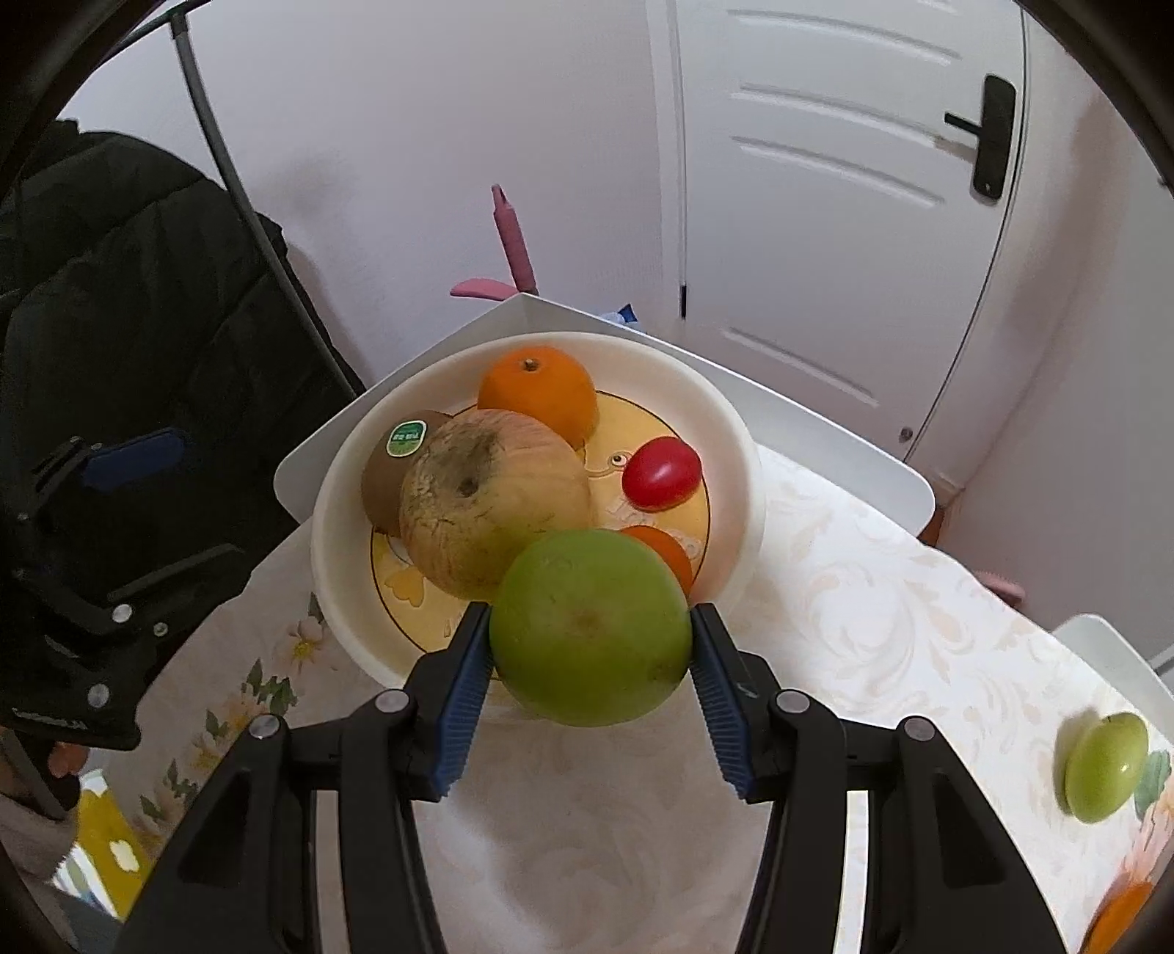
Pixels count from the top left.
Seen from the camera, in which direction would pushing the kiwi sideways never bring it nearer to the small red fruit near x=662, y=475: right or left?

left

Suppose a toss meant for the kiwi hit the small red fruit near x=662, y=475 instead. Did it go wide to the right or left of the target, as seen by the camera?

right

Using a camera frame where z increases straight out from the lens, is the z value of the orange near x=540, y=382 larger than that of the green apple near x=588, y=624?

yes

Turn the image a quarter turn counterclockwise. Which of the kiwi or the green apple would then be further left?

the kiwi

